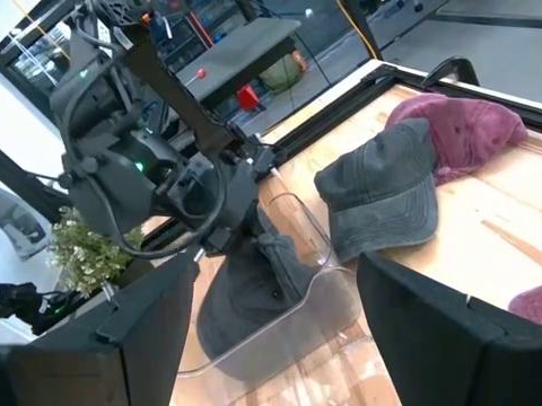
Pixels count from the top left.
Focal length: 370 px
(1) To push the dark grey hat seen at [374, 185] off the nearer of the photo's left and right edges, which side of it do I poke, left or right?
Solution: Left.
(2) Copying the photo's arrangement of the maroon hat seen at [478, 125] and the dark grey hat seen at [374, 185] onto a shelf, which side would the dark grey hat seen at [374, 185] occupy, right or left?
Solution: Left.
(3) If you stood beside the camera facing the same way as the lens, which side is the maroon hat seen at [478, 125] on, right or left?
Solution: Right.
